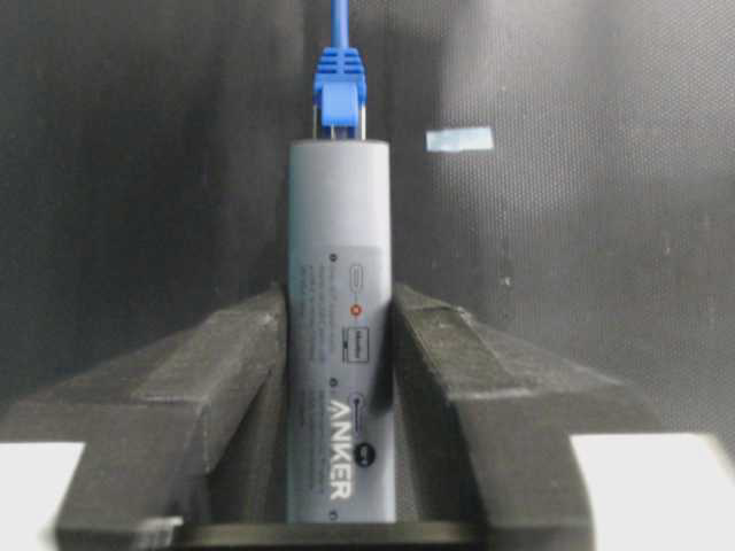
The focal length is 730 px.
Question: What margin of depth does the spot at (203, 133) have over the hub at pixel (340, 287)? (Unit: inches) Number only.
Answer: 1.4

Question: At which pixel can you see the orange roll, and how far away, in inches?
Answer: can't see any orange roll

